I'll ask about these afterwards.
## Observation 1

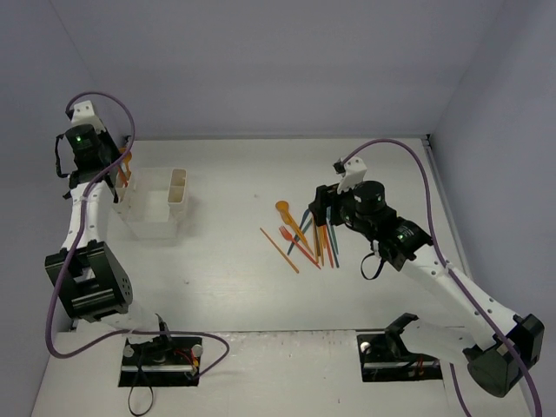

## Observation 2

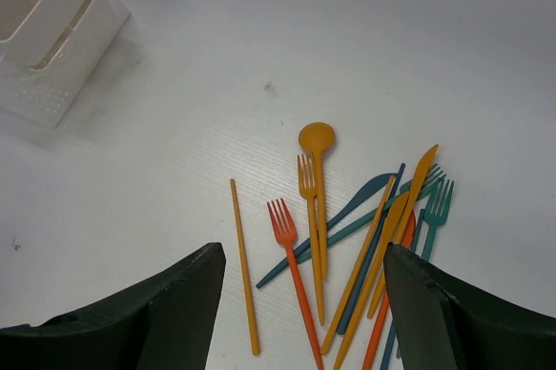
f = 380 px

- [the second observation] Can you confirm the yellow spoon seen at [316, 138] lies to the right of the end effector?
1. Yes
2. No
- 1
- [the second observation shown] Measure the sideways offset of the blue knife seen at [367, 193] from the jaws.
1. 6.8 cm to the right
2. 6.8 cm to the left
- 1
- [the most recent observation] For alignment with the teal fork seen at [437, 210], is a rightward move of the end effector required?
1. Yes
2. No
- 1
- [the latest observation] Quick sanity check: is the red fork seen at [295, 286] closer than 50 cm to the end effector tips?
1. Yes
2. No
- 1
